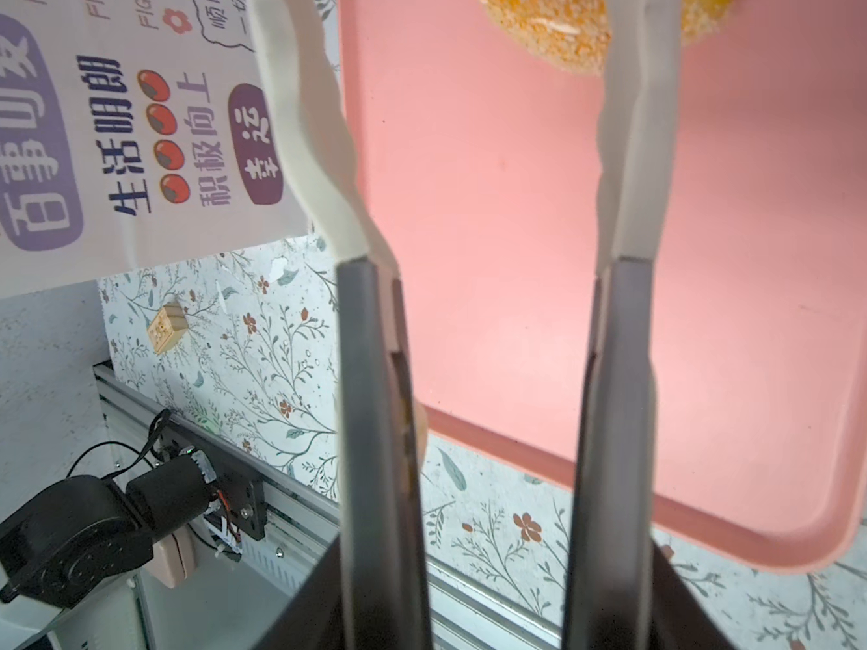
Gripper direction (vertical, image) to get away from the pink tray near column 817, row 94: down.
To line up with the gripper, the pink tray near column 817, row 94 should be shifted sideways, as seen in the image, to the left.
